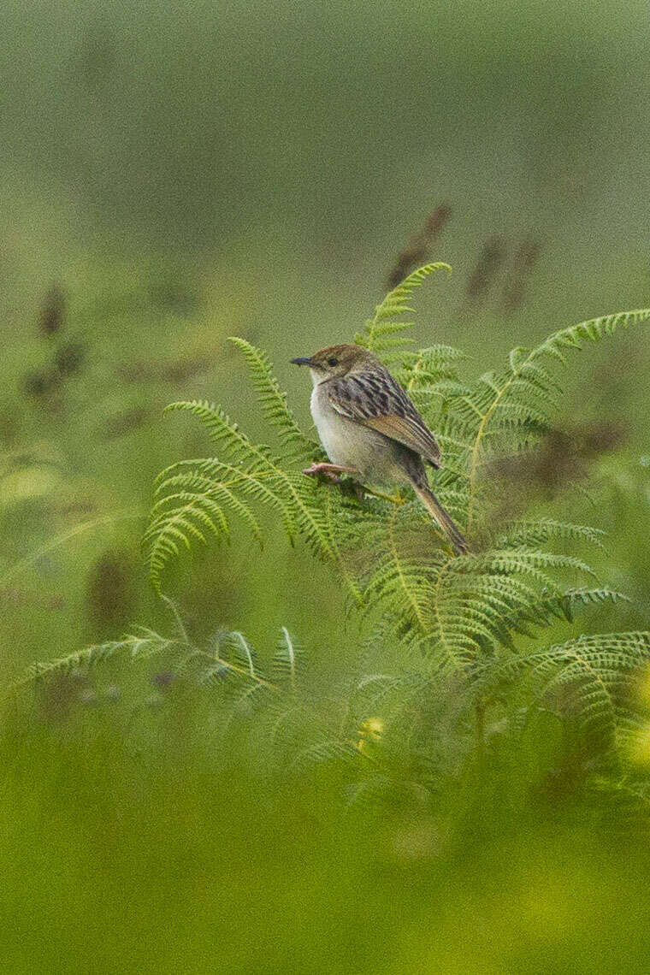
How far apart, point to point, are point x=157, y=798 and the small brown bird @ x=371, y=427?
A: 325 mm
B: 685 mm
C: 154 mm
-> C: 154 mm
Depth of the small brown bird @ x=371, y=427 from the viewer?
A: 253 mm
B: 59 mm
C: 122 mm
D: 526 mm
-> D: 526 mm
How far into the scene is point x=238, y=771, counting from the camera?
A: 711 mm
B: 419 mm
-> B: 419 mm
Tell me how far it is between point x=238, y=771 and point x=216, y=506.
A: 76 mm
B: 48 mm
-> A: 76 mm
Estimate the camera's range to point x=216, y=506.
A: 882 mm
B: 463 mm
-> B: 463 mm
